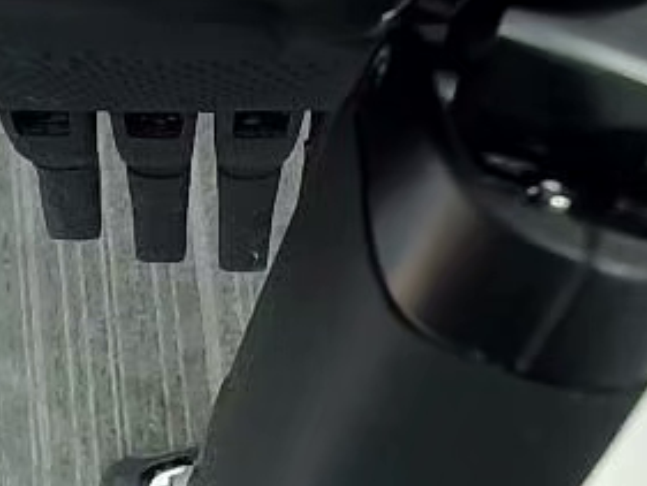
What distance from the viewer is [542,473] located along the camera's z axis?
6.6 centimetres

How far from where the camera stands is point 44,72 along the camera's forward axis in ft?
0.253

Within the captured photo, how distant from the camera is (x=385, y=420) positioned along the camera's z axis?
6.6cm

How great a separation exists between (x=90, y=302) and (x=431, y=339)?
1.808 feet

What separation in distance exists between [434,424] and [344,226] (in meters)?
0.019

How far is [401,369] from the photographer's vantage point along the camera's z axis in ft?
0.207

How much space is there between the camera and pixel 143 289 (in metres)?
0.584

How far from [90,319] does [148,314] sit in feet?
0.160

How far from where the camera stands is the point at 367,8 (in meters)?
0.061

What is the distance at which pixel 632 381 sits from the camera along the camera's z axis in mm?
63

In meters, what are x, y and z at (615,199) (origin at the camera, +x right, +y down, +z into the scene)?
(0.024, -0.004, 0.063)

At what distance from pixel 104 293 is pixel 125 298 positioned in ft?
0.059

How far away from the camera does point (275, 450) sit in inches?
2.95

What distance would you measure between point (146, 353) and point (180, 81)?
0.528 metres

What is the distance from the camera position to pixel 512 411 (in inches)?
2.47

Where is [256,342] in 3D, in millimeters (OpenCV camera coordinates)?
(-8, 11, 79)

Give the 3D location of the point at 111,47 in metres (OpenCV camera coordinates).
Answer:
(-0.021, -0.020, 0.068)

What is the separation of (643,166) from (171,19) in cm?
4.3
